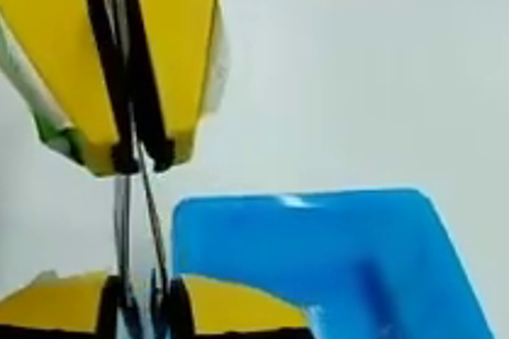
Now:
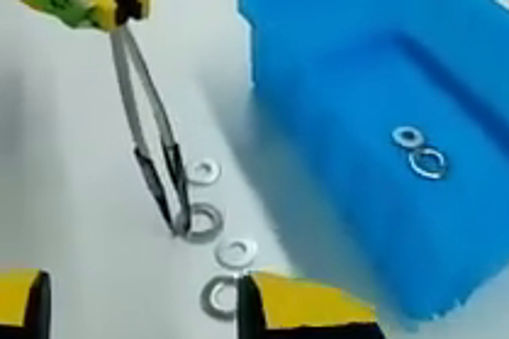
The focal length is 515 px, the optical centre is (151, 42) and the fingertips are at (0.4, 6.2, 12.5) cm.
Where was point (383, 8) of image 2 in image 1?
[362, 240]
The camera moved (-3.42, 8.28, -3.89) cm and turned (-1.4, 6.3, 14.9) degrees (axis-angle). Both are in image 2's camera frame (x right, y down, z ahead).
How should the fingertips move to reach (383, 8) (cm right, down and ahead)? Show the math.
Match in image 1: (362, 240)
Lens distortion: too large to triangulate
Depth by eye ≈ 26.9 cm
Right of the camera ≈ 13.1 cm
Down from the camera ≈ -1.9 cm
Offset = (right, down, depth) − fingertips = (13.1, -1.9, 26.9) − (0.4, 6.2, 12.5) = (12.7, -8.1, 14.4) cm
Between the fingers? no
